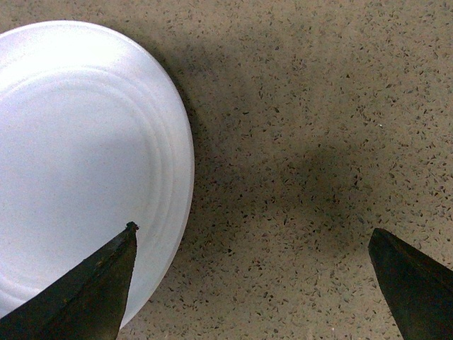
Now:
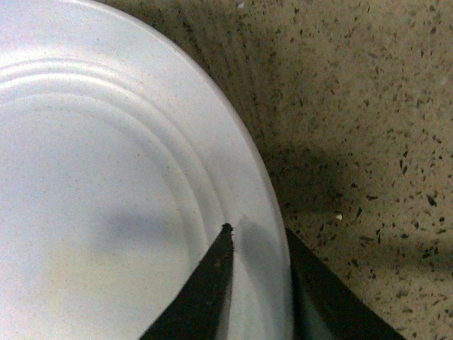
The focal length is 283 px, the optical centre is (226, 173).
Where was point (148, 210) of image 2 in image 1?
[119, 137]
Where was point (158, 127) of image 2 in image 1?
[123, 89]
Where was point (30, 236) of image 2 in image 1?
[46, 163]
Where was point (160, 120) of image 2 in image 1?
[123, 84]
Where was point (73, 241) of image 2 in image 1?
[74, 162]
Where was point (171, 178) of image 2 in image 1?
[132, 117]
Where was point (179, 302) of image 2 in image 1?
on the gripper
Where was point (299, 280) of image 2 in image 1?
on the gripper
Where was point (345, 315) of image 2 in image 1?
on the gripper
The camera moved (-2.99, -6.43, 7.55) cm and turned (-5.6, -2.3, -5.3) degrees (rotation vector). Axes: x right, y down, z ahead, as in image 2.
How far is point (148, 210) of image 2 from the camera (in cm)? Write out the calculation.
Match in image 1: (119, 137)
Lens distortion: small
With the camera's turn undone = (119, 137) rotated by (5.6, 2.3, 5.3) degrees = (135, 100)
Disparity in y = 100 - 210 = -110 px
Pixels from centre = 100 - 173 = -73 px
Depth = (focal length * move down - pixels from centre * move ahead) / disparity = (283 * (-6.43) - (-73) * 7.55) / (-110) = (-1819.69 - (-551.15)) / (-110) = -1268.54 / (-110) = 11.5 cm
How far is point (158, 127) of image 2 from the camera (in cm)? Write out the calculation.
Match in image 1: (123, 89)
Lens distortion: small
With the camera's turn undone = (123, 89) rotated by (5.6, 2.3, 5.3) degrees = (142, 50)
Disparity in y = 50 - 127 = -77 px
Pixels from centre = 50 - 173 = -123 px
Depth = (focal length * move down - pixels from centre * move ahead) / disparity = (283 * (-6.43) - (-123) * 7.55) / (-77) = (-1819.69 - (-928.65)) / (-77) = -891.04 / (-77) = 11.6 cm
